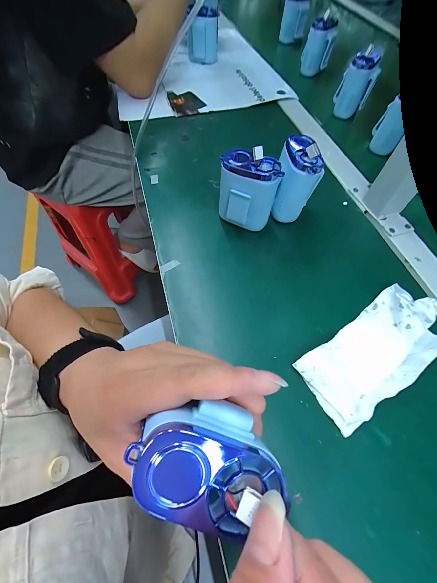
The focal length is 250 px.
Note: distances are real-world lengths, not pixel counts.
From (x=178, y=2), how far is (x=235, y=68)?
14.7 cm

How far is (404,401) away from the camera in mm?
237

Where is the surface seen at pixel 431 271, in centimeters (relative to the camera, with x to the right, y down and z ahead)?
(26.1, -2.3, 32.7)

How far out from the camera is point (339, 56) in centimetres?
60.6

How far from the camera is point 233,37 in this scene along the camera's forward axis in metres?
0.591

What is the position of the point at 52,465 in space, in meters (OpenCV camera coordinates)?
(-0.116, 0.120, 0.166)

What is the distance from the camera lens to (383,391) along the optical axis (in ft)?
0.794

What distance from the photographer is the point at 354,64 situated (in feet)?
1.470

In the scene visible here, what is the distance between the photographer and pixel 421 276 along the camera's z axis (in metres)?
0.325

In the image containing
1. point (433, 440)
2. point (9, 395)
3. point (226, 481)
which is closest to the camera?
point (226, 481)

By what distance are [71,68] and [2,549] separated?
669mm

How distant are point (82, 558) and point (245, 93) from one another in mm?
705

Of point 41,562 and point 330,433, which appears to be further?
point 330,433

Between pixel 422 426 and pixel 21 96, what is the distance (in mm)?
863

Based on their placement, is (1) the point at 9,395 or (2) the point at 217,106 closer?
(1) the point at 9,395

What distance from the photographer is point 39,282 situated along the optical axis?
296mm

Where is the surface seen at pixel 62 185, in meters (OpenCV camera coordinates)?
(-0.402, -0.269, 0.649)

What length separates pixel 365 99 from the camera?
0.486m

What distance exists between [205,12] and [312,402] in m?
0.720

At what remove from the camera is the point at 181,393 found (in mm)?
117

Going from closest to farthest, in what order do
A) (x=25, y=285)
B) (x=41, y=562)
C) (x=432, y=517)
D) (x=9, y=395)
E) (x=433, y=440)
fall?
(x=41, y=562) → (x=9, y=395) → (x=432, y=517) → (x=433, y=440) → (x=25, y=285)

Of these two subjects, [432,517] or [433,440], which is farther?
[433,440]

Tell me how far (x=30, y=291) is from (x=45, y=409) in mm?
162
